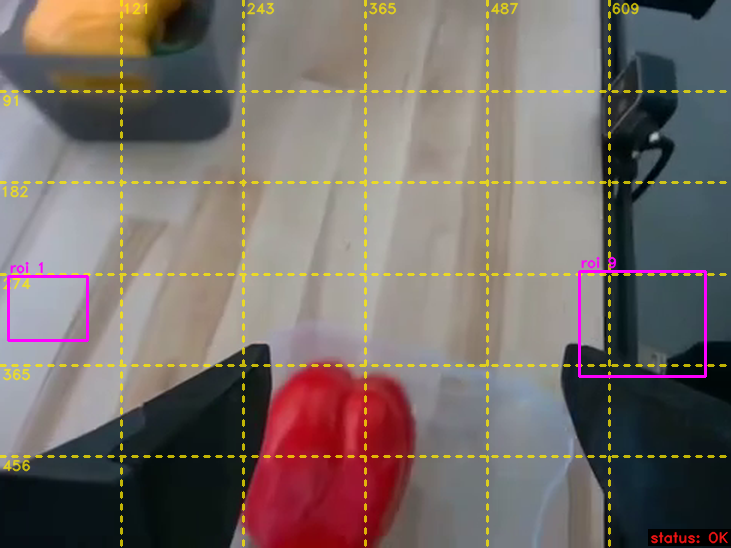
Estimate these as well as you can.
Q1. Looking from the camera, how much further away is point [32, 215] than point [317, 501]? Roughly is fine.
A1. 13 cm

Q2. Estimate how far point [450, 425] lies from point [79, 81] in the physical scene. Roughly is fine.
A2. 30 cm

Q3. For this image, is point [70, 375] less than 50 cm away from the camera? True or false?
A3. true

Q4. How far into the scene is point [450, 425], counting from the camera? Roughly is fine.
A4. 28 cm

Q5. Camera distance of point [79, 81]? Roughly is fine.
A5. 29 cm

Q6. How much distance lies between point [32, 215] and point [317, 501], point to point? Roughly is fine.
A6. 27 cm

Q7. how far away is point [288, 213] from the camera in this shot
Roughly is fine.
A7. 33 cm

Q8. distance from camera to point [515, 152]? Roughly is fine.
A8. 36 cm

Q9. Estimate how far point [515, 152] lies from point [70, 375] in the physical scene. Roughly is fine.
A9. 32 cm

